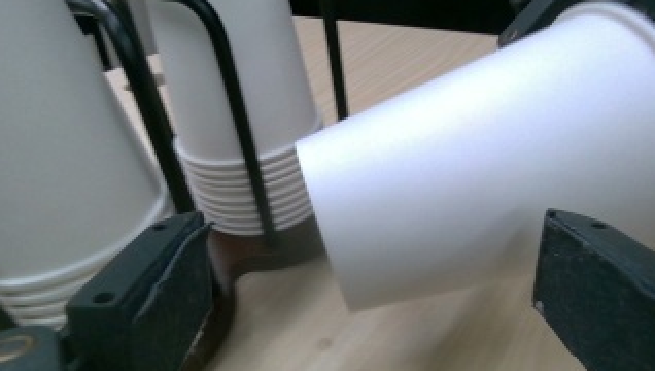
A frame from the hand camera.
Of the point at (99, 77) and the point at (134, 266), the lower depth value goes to the point at (134, 266).
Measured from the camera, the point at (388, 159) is 11 centimeters away.
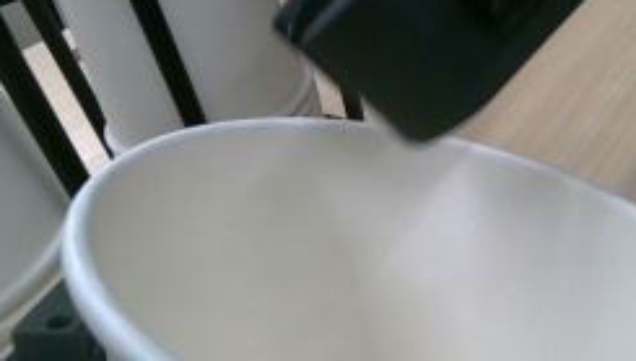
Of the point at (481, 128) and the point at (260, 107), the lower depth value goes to the point at (260, 107).
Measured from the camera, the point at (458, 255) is 10 centimeters away.
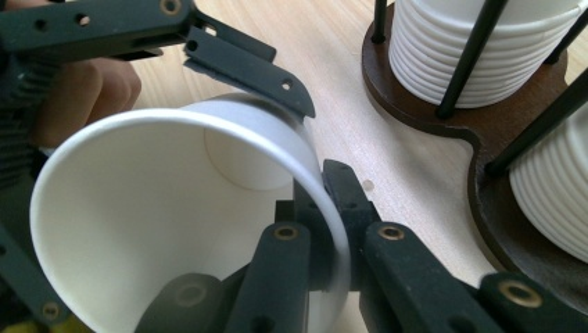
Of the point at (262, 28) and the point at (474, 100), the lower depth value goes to the point at (474, 100).
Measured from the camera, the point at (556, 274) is 12 centimeters away.
